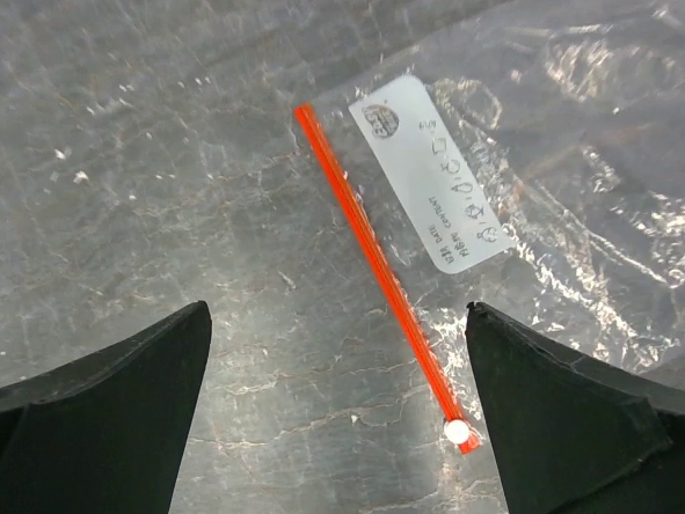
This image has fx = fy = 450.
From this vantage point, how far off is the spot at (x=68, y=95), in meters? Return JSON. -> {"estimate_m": 0.348}
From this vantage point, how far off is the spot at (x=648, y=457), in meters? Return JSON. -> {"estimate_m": 0.062}
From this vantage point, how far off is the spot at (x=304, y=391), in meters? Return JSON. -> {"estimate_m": 0.327}
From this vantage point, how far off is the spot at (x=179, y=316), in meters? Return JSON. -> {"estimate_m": 0.129}
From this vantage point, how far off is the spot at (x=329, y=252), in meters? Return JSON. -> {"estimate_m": 0.325}
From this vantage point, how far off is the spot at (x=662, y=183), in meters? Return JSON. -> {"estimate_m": 0.298}
